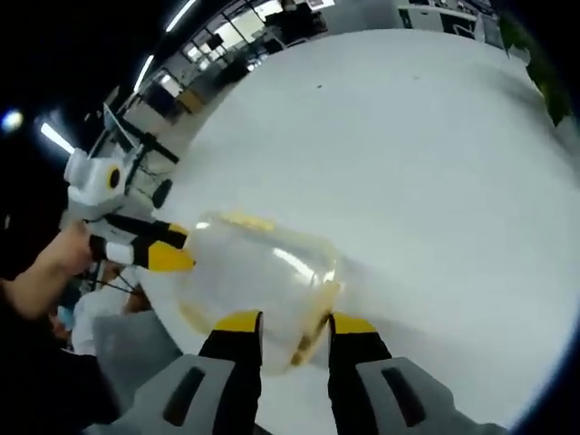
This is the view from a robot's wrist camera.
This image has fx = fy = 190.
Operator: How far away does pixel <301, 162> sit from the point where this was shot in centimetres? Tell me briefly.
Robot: 27.0 cm from the camera.
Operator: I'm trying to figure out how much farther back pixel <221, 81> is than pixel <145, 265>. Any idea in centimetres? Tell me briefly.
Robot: 352.3 cm, approximately.
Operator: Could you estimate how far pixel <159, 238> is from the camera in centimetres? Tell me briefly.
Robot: Around 19.9 cm.
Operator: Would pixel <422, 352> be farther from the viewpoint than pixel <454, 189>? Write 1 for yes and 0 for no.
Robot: 0
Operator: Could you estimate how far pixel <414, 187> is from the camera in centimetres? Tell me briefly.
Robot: Estimated at 17.8 cm.
